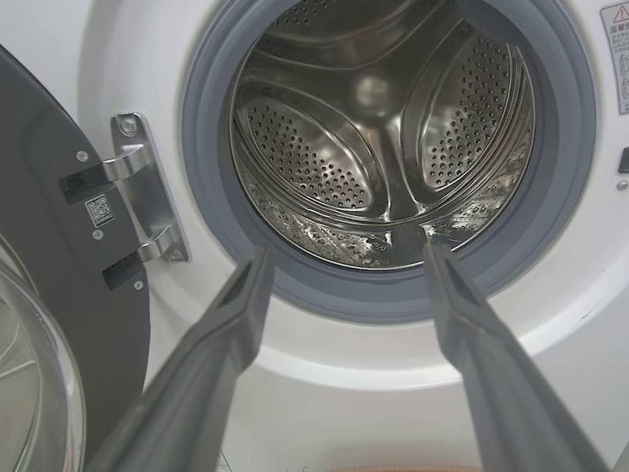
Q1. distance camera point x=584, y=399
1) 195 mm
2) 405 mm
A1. 2

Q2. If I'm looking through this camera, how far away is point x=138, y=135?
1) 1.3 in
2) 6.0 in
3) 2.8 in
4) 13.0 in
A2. 4

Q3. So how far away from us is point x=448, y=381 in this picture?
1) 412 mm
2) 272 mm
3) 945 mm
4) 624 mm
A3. 1

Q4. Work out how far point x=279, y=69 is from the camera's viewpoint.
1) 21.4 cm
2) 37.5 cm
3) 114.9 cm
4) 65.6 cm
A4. 4

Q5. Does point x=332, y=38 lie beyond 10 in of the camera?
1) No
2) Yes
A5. 2

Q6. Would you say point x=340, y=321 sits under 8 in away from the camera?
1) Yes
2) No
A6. 2

